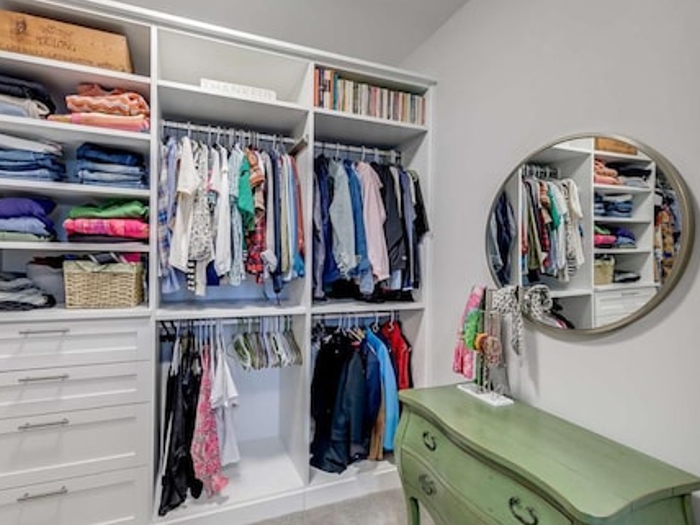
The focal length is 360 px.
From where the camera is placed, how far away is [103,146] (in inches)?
59.4

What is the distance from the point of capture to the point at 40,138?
1421 millimetres

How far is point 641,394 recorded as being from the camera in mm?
1211

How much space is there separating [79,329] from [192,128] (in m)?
1.11

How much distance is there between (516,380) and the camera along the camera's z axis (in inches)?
63.2

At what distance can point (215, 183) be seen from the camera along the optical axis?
158 centimetres

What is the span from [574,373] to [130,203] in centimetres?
191

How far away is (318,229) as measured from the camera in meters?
1.84

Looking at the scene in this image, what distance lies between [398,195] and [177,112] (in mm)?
1277

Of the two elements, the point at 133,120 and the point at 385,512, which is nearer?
the point at 133,120

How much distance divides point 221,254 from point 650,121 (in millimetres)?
1623

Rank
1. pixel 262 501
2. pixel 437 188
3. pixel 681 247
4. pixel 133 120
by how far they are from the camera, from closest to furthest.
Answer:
1. pixel 681 247
2. pixel 133 120
3. pixel 262 501
4. pixel 437 188

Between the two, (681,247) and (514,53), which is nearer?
(681,247)

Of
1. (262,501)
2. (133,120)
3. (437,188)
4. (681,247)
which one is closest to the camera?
(681,247)

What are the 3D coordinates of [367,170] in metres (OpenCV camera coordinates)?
(0.08, -0.51, 1.96)

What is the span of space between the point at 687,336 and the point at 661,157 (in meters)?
0.53

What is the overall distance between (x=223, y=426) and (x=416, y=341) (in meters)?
1.17

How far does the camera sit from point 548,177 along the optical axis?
1496 mm

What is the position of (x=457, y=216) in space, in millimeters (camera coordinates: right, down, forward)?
(556, -249, 1969)

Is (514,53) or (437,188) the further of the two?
(437,188)

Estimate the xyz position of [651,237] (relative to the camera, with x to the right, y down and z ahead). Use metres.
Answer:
(0.93, -0.08, 1.20)

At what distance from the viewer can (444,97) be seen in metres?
2.05

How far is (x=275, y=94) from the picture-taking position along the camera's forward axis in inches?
74.1
